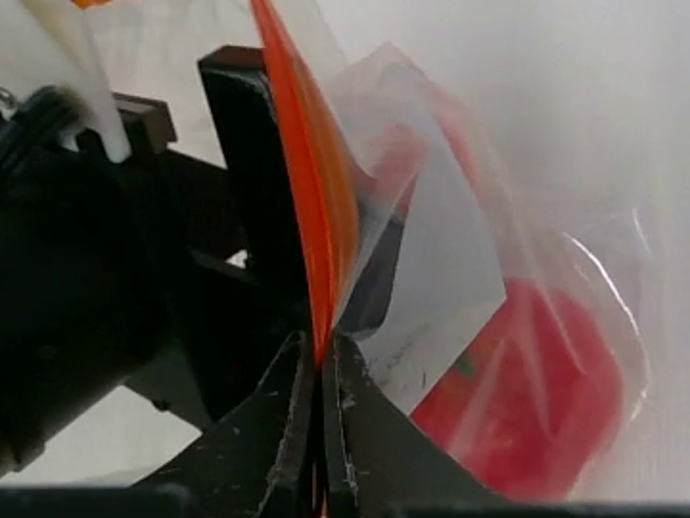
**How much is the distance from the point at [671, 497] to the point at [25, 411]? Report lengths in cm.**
22.5 cm.

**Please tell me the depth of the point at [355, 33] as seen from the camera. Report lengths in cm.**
36.8 cm.

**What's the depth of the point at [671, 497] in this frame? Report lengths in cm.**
27.1 cm.

